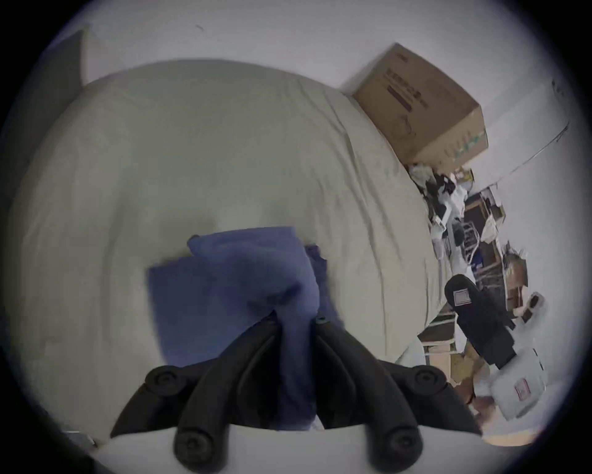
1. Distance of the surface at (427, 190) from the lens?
The surface at (427, 190) sits about 0.643 m away.
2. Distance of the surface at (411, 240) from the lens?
The surface at (411, 240) sits about 0.438 m away.
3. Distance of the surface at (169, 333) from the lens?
The surface at (169, 333) sits about 0.146 m away.
